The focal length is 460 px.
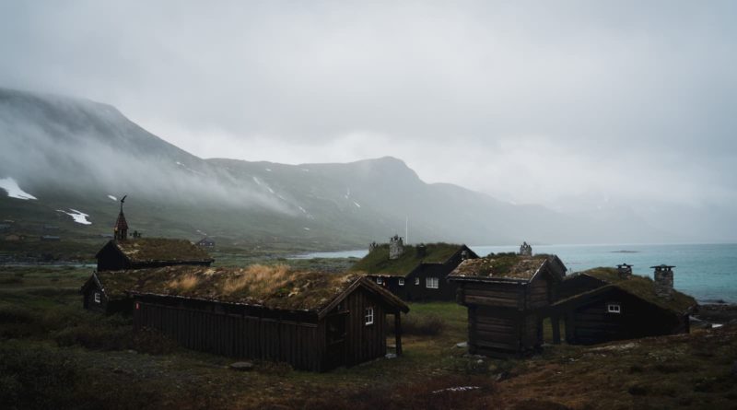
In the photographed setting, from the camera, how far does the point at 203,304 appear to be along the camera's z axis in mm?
25094

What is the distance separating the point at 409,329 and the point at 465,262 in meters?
7.80

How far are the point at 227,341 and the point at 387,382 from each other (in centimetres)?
932

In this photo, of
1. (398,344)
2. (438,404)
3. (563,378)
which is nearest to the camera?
(438,404)

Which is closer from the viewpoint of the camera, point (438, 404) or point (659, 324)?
point (438, 404)

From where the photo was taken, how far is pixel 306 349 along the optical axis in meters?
20.9

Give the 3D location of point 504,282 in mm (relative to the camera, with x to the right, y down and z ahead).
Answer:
(7229, 4117, 24266)

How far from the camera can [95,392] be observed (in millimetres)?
13898

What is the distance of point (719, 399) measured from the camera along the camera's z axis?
12148 millimetres

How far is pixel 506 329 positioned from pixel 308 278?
11061 millimetres

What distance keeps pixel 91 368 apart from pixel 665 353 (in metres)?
23.1

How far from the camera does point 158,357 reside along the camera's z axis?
22094 mm

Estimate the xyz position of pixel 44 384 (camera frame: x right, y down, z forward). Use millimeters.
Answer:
(-9574, 5311, 13484)

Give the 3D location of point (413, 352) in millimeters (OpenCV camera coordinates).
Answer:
(2561, 8448, 26141)

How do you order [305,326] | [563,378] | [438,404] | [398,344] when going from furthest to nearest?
[398,344] → [305,326] → [563,378] → [438,404]

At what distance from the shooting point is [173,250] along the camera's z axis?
142 feet

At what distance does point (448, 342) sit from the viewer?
2952cm

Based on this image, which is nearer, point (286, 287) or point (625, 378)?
point (625, 378)

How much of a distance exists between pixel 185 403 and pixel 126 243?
31.8 metres

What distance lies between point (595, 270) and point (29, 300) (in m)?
43.2

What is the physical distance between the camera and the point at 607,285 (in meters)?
27.1

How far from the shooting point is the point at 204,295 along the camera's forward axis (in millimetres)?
24828
